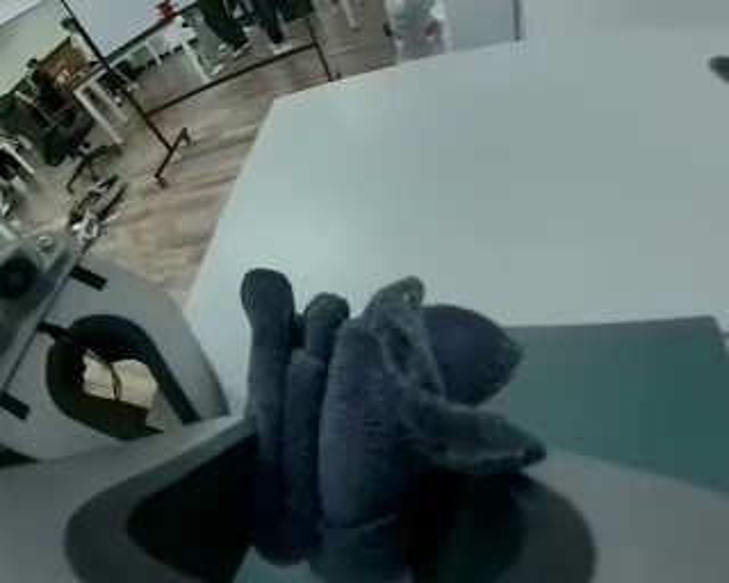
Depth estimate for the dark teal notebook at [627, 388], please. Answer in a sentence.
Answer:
Looking through the camera, the dark teal notebook at [627, 388] is about 117 millimeters away.
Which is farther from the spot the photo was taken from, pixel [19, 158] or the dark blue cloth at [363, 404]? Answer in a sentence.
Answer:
Comparing how far pixel [19, 158] and the dark blue cloth at [363, 404] are from the camera, the farther is pixel [19, 158].
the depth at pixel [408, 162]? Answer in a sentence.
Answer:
Along the camera's viewing axis, pixel [408, 162] is 243 millimeters out.
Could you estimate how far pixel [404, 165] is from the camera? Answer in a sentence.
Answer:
Pixel [404, 165] appears at a camera distance of 244 millimeters.
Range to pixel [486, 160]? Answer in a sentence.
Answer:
The scene depth at pixel [486, 160] is 222 millimeters.
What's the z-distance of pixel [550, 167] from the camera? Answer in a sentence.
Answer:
Relative to the camera, pixel [550, 167] sits at a depth of 203 millimeters.
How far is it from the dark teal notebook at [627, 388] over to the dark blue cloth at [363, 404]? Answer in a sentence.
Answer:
The distance separating the dark teal notebook at [627, 388] and the dark blue cloth at [363, 404] is roughly 108 millimeters.
